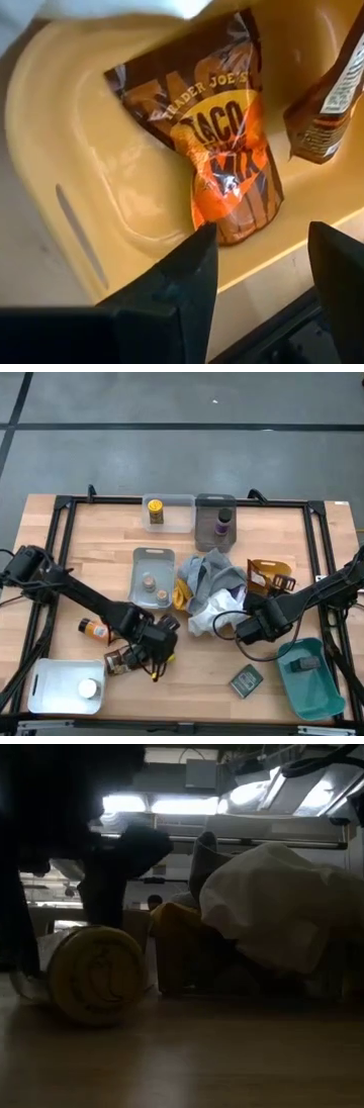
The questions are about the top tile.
(1) Depth reading at the yellow tray at <91, 212> (cm)? Roughly is fine.
Solution: 18 cm
(2) From where this photo was taken, how far away is pixel <283, 136> (cm)? Roughly is fine.
Solution: 22 cm
(3) please estimate depth for pixel <111, 27>
Measure in cm. Roughly is fine.
Solution: 15 cm
(4) What distance separates pixel <357, 40> from the camera (cm)? Roughly is fine.
Solution: 12 cm
